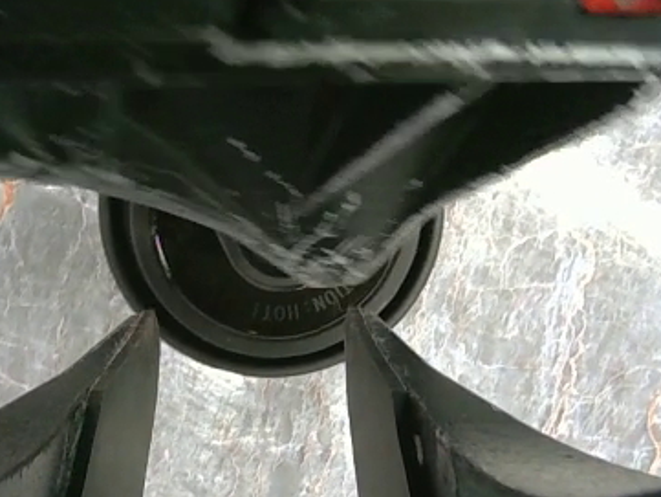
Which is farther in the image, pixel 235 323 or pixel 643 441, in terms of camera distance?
pixel 643 441

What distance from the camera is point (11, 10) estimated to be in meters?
0.041

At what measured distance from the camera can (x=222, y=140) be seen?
84 mm

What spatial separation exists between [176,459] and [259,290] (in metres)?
0.141

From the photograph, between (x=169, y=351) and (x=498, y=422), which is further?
(x=169, y=351)

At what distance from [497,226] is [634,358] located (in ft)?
0.249

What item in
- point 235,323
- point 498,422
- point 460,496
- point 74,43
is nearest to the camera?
point 74,43

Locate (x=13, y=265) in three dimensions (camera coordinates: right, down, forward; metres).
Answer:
(-0.126, 0.007, 0.274)

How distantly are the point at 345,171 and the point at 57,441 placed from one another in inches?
1.93

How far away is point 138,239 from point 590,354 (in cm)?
19.7

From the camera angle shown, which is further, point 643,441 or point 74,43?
point 643,441

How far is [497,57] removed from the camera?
62 mm

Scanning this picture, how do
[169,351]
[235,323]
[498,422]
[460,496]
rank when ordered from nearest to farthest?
[460,496] < [498,422] < [235,323] < [169,351]

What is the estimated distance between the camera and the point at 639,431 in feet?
0.977

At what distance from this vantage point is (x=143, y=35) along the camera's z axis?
47 millimetres

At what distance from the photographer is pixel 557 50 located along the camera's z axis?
6.3cm

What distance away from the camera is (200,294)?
0.175 m

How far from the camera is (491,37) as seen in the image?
0.196 feet

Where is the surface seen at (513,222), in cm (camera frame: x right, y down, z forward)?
(7.0, -1.0, 28.6)

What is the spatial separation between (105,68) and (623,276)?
275mm

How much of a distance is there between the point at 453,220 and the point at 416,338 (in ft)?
0.158

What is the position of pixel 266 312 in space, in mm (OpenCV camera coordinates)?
(-16, 16, 177)

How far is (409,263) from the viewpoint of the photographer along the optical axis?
18.0 cm
